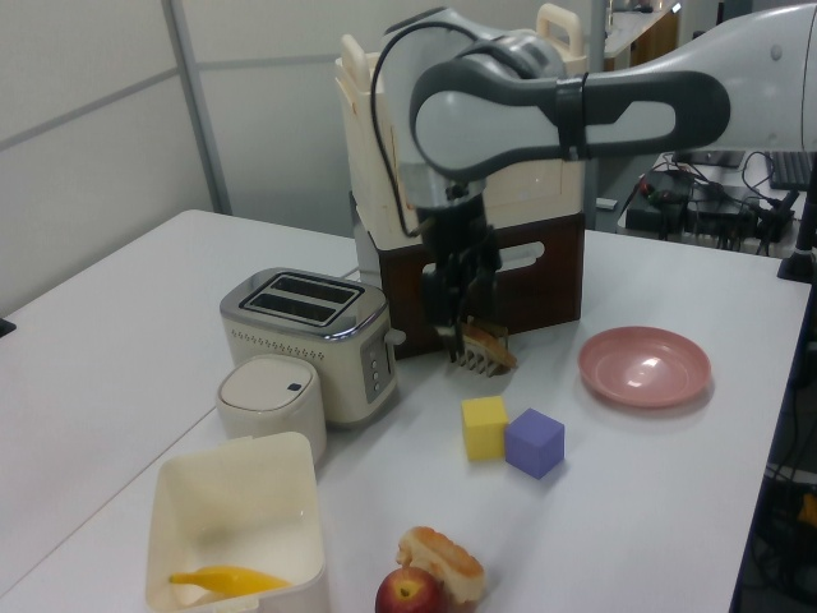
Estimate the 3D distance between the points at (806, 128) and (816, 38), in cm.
6.3
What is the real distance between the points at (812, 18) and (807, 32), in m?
0.014
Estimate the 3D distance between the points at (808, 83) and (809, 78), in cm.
0.4
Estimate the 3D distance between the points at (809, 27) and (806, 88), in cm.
4.5
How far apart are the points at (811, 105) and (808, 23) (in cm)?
6.0
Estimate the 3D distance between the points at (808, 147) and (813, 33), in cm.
8.5
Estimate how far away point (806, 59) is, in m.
0.560
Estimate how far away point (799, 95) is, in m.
0.567
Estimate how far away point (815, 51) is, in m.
0.558
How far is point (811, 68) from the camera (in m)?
0.559
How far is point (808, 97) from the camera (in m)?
0.565
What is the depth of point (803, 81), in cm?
56.3
